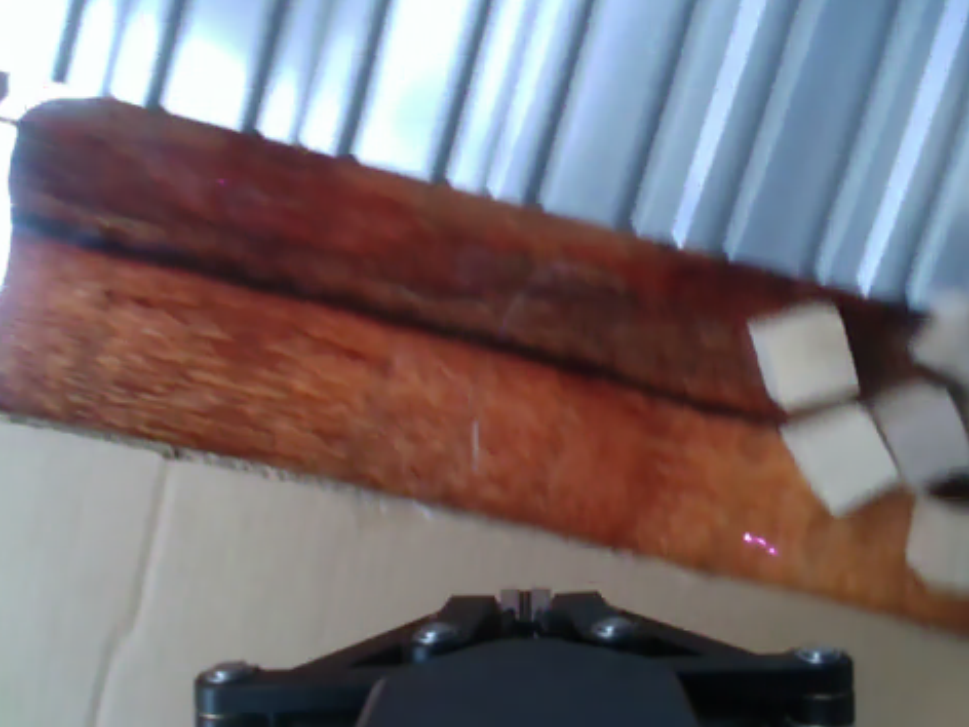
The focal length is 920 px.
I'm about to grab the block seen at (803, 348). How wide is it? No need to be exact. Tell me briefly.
Something like 4 cm.

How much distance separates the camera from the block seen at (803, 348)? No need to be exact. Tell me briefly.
About 36 cm.

